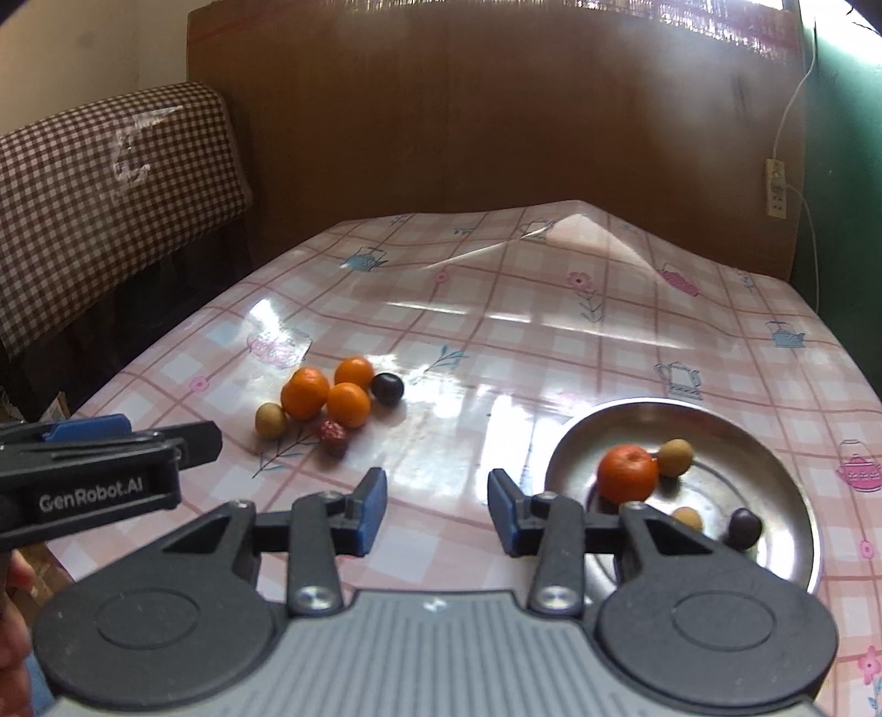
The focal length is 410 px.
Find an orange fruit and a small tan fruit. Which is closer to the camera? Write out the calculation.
Orange fruit: pixel (347, 399), depth ≈ 27.2 cm
Small tan fruit: pixel (675, 456), depth ≈ 22.4 cm
Comparison: 22.4 < 27.2
Answer: small tan fruit
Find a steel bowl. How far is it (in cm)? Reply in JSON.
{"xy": [733, 471], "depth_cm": 22.8}
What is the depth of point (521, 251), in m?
0.449
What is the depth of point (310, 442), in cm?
27.0
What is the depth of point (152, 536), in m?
0.196
